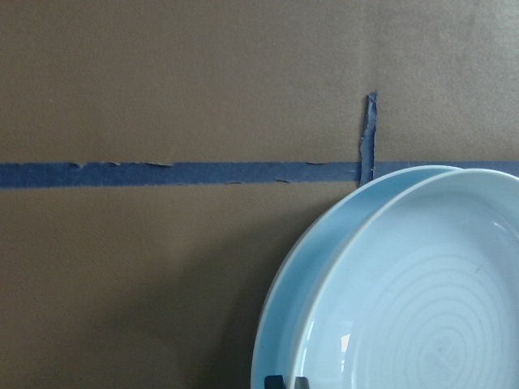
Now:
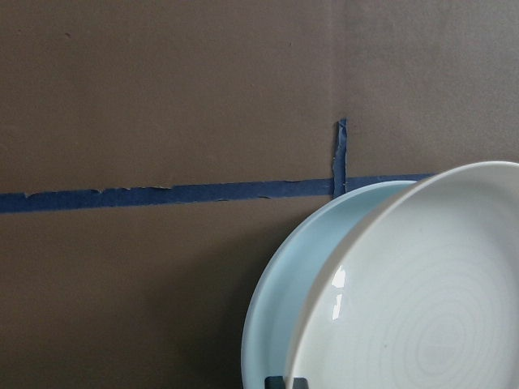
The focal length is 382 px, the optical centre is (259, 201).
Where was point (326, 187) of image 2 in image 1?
[352, 172]
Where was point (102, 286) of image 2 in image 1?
[80, 289]
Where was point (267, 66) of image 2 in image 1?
[290, 22]
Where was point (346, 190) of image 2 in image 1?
[374, 176]
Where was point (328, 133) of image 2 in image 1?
[357, 108]
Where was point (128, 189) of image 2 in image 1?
[117, 164]
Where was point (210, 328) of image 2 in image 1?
[215, 340]
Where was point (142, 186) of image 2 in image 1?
[135, 162]
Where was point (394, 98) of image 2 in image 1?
[427, 73]
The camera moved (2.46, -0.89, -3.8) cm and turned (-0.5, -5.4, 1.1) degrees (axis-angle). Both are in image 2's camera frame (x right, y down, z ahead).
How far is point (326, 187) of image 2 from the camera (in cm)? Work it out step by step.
In image 1: (352, 172)
Lens distortion: small
Corrected for the turn = (352, 172) rotated by (0.5, 5.4, -1.1) degrees = (391, 166)
Parallax in x = 391 - 326 = 65 px
Pixels from centre = 391 - 259 = 132 px
Depth = (focal length · move right - pixels from centre · move ahead) / parallax = (382 · 2.46 - 132 · (-3.8)) / 65 = (939.72 - (-501.6)) / 65 = 1441.32 / 65 = 22.2 cm
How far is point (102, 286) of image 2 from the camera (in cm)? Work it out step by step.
In image 1: (80, 289)
Lens distortion: small
Corrected for the turn = (80, 289) rotated by (0.5, 5.4, -1.1) degrees = (124, 285)
Parallax in x = 124 - 102 = 22 px
Pixels from centre = 124 - 259 = -135 px
Depth = (focal length · move right - pixels from centre · move ahead) / parallax = (382 · 2.46 - (-135) · (-3.8)) / 22 = (939.72 - 513) / 22 = 426.72 / 22 = 19.4 cm
